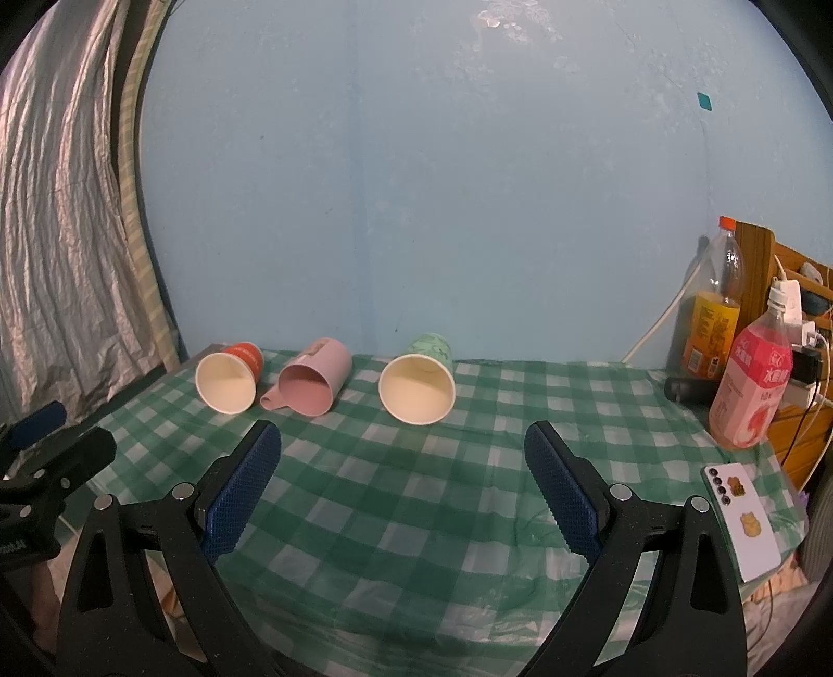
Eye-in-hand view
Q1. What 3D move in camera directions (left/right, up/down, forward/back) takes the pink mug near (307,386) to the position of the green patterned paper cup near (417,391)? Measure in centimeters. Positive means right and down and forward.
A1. (14.4, 0.2, -1.0)

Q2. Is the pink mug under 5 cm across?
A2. Nope.

